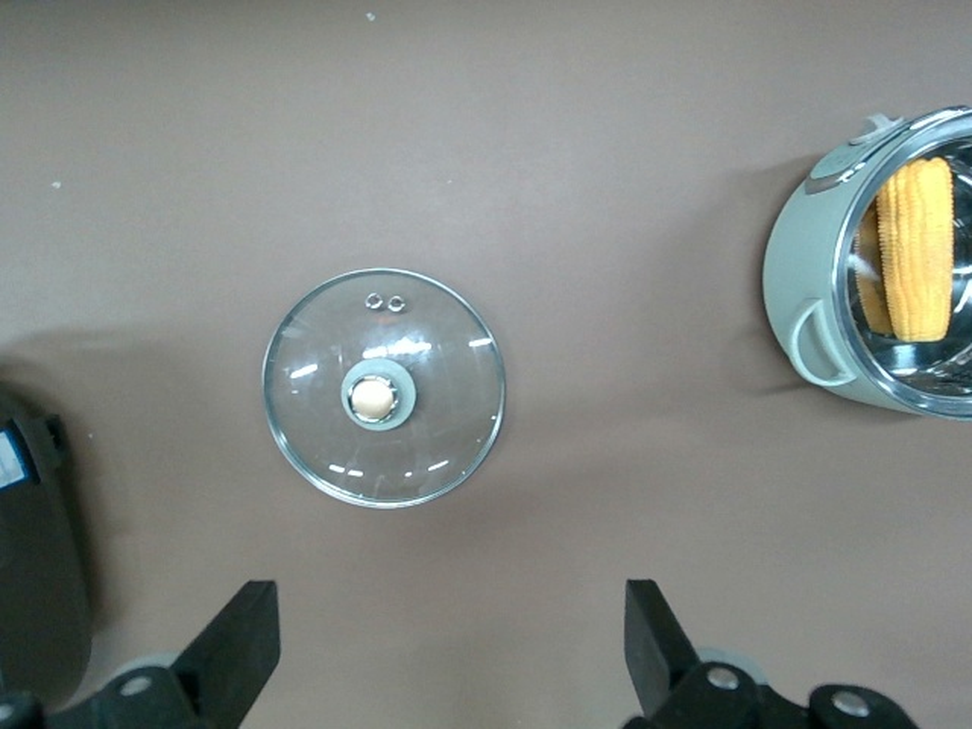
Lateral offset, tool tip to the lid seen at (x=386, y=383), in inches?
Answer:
3.4 inches left
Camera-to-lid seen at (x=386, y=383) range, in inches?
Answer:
around 21.5 inches
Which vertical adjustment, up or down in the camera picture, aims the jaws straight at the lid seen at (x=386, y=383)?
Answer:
up
